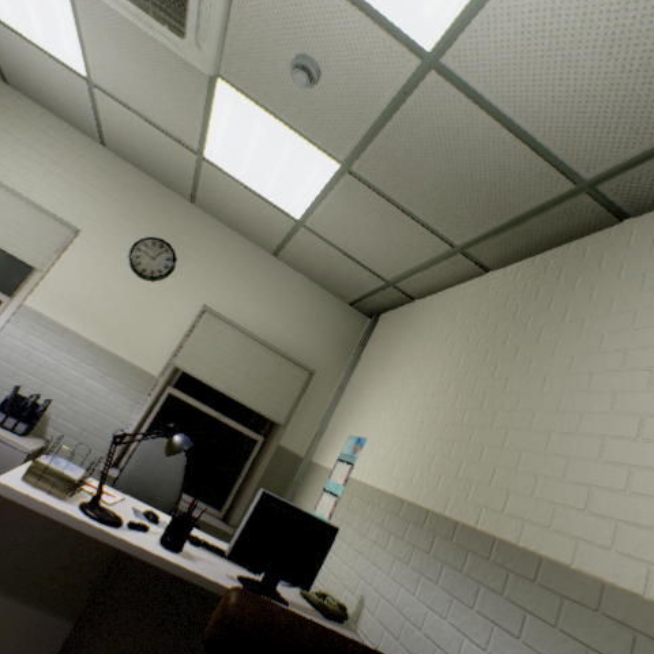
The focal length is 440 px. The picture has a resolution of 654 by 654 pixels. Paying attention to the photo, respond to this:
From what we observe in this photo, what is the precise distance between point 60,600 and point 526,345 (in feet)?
8.23

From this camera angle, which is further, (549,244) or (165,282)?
(165,282)

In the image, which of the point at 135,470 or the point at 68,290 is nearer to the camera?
the point at 135,470

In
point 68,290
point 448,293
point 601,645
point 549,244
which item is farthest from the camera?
point 68,290

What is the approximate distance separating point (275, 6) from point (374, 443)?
2.82 metres

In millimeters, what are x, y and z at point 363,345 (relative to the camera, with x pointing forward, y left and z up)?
(4616, -373, -187)

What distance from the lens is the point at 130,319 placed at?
413 cm

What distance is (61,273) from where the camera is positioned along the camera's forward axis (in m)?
3.97

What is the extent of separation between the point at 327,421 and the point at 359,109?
9.53ft

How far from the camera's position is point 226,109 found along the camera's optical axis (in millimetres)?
2906

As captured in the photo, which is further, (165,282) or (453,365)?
(165,282)

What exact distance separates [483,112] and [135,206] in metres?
3.48

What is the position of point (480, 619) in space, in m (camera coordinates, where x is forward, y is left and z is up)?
(1.80, -0.61, -1.16)

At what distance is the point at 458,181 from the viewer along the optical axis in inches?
101

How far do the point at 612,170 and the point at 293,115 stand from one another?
177 cm

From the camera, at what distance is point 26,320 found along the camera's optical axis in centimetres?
382

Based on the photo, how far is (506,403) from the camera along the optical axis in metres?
2.33

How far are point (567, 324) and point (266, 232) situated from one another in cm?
288

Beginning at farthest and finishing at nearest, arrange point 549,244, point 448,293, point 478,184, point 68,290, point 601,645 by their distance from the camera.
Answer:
point 68,290
point 448,293
point 549,244
point 478,184
point 601,645

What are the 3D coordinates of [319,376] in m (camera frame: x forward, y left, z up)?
(4.72, 0.09, -0.53)

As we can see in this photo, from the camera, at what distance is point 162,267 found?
4251mm

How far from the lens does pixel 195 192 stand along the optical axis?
425cm

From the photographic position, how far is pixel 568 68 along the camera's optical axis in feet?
5.74
